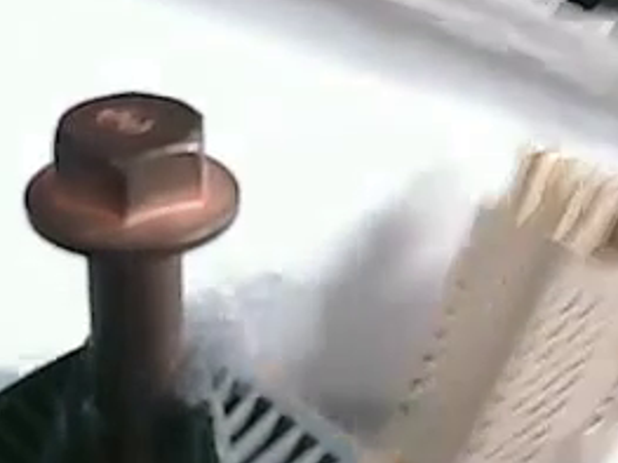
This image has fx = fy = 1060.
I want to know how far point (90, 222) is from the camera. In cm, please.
about 10.3 cm
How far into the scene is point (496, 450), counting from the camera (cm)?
about 61.5 cm
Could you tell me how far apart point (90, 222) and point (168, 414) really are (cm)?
about 2.8 cm
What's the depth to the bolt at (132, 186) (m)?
about 0.101 m
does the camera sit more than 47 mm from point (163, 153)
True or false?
true
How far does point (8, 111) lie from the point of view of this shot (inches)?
about 18.5 in
